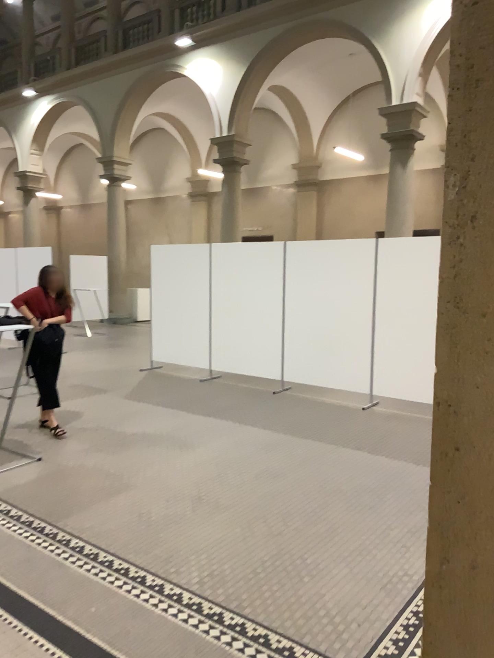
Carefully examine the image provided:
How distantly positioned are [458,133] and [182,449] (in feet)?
13.9

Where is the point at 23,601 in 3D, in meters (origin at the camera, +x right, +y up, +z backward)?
(-1.02, -1.29, -2.52)

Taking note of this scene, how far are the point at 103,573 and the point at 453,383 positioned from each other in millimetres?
2589

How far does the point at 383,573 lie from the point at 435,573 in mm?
2304

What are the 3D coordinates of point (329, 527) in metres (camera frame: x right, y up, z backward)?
(0.50, -1.24, -3.32)

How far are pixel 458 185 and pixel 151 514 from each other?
320 cm

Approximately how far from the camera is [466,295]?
69 centimetres

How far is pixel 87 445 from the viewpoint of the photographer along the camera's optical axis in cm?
478

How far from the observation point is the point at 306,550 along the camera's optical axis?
3.05m

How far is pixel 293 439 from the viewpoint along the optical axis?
4.96 m

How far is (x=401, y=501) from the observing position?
3.69 meters

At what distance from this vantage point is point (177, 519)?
3.39 m

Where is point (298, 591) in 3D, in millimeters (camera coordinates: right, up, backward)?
(253, -1302, -2650)

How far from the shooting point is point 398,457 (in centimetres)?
453

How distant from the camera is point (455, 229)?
2.34ft

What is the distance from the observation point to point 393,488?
3900 millimetres

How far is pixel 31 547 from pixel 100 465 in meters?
1.27

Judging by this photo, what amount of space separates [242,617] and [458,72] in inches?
94.7
